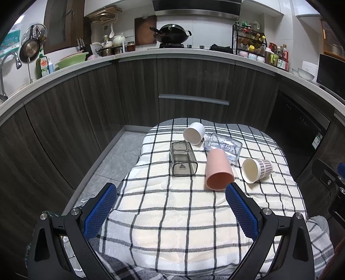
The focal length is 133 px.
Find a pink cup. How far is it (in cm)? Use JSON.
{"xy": [218, 171], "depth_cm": 29.3}
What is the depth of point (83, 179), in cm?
80.4
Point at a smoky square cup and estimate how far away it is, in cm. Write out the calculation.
Position in the image: (182, 159)
Opposite edges: (170, 160), (195, 157)
Apparent span = sqrt((195 - 170)**2 + (160 - 157)**2) = 25 px
Actual span ~ 7.6 cm
Depth = focal length * actual span / apparent span = 133 * 7.6 / 25 = 40.4 cm
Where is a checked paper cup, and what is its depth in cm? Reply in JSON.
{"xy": [256, 170], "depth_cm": 30.2}
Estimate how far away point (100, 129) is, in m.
0.95
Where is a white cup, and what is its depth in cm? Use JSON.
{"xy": [193, 133], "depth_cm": 44.3}
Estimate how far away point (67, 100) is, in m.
0.57
